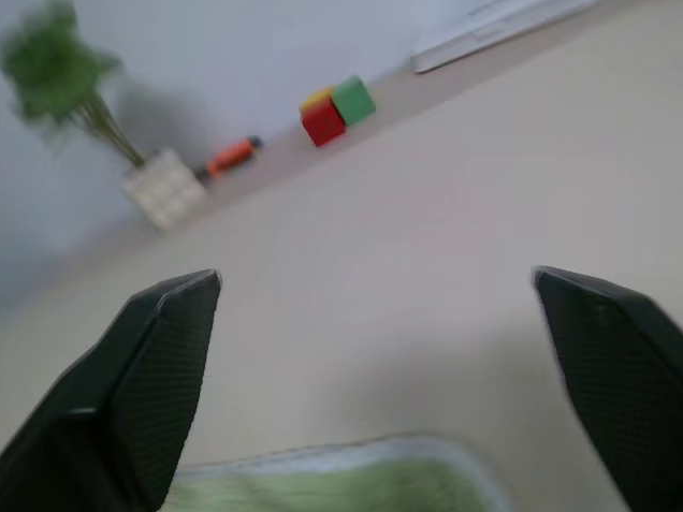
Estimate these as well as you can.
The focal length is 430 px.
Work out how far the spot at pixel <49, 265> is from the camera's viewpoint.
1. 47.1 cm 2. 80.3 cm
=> 2.
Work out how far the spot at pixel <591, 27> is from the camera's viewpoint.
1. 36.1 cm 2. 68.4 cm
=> 1.
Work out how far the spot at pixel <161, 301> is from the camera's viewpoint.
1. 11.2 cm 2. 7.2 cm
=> 2.
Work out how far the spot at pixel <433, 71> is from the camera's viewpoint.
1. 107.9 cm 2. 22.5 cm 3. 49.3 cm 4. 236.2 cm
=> 3.
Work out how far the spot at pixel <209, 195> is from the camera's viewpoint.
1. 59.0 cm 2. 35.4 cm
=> 1.
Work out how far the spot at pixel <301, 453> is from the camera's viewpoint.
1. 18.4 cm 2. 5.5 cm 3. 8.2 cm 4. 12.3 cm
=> 1.
